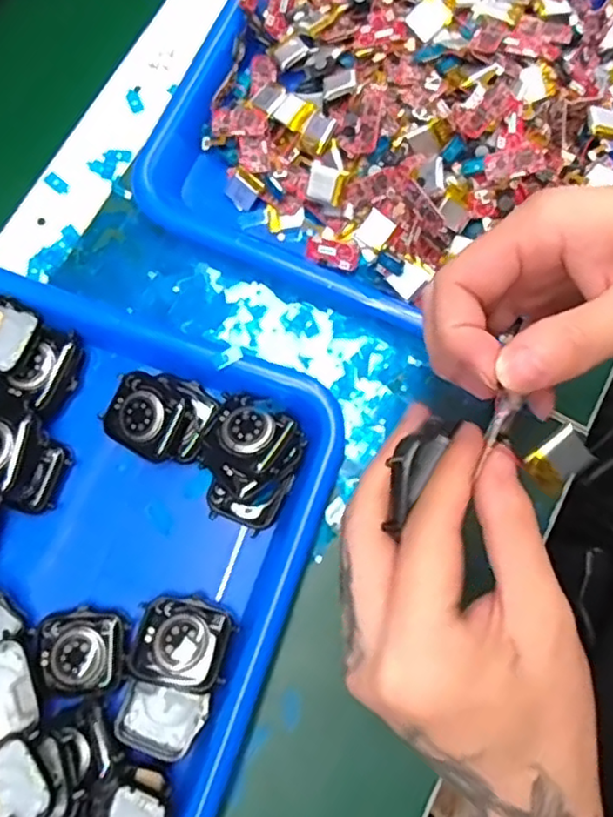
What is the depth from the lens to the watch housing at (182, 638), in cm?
29.8
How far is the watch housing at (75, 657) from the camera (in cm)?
30.5
